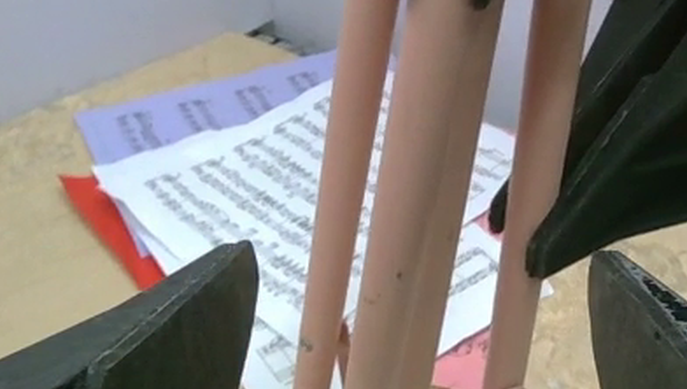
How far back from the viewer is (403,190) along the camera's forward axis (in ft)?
0.516

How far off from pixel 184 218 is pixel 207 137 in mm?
106

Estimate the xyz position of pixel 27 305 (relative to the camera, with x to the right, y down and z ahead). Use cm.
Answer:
(-18.8, 6.6, 49.5)

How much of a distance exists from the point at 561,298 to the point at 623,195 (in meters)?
0.319

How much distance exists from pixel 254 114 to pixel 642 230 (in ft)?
1.659

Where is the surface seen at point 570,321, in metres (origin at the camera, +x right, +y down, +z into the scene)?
(0.150, 0.084, 0.488)

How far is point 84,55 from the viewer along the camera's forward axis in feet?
2.326

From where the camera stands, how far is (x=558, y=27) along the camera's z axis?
0.539 ft

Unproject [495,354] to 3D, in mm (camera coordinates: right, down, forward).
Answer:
(47, 49, 230)

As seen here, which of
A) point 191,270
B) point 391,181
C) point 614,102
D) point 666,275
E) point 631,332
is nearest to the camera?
point 631,332

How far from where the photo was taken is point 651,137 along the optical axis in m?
0.189

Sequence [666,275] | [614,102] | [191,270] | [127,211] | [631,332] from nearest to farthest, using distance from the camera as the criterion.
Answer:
[631,332] → [191,270] → [614,102] → [666,275] → [127,211]

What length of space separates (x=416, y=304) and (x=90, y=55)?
0.608 meters

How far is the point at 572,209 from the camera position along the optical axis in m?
0.196

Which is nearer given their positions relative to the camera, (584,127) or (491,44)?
(491,44)

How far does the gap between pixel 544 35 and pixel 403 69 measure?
4.2 cm

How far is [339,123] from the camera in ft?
0.650

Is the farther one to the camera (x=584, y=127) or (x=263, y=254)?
(x=263, y=254)

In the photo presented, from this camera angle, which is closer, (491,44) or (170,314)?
(170,314)

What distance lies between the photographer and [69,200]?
1.910ft

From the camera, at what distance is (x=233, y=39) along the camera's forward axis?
2.703 feet

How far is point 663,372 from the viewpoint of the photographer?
0.306 ft

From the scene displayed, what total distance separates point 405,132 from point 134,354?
7.2 centimetres
